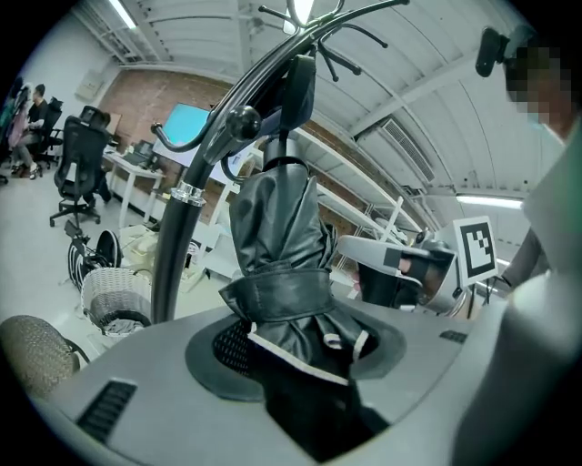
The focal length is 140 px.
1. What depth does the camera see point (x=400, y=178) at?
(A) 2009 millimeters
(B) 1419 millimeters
A
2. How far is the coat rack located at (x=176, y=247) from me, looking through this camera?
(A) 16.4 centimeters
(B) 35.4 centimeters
A
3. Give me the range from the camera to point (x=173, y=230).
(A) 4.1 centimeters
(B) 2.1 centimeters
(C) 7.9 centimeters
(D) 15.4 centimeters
D
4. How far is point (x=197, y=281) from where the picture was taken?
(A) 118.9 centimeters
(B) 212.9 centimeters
A
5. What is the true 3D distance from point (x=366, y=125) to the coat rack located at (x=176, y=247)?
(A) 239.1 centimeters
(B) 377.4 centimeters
A
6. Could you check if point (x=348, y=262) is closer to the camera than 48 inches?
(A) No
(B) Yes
A
